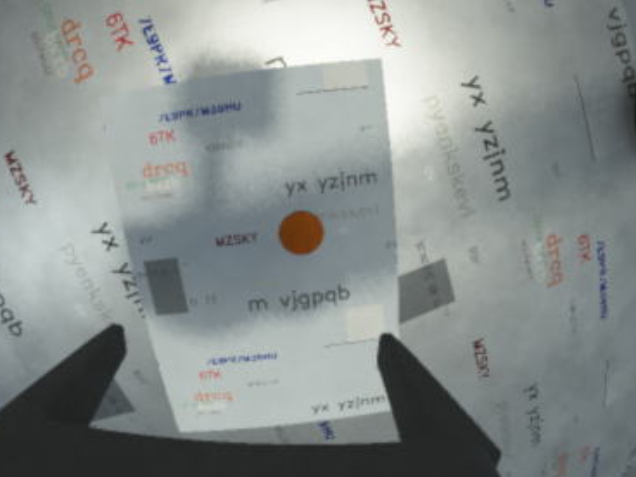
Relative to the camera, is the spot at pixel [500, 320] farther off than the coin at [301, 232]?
yes
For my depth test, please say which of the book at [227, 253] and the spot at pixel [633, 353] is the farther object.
The spot at pixel [633, 353] sits farther back.
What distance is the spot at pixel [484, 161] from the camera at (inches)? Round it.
11 inches or so.
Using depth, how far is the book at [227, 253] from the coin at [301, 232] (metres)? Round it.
About 0.04 metres apart.
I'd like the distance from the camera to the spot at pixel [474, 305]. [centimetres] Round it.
The depth is 31 centimetres.
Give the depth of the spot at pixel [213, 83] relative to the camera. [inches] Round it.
It's 9 inches away.
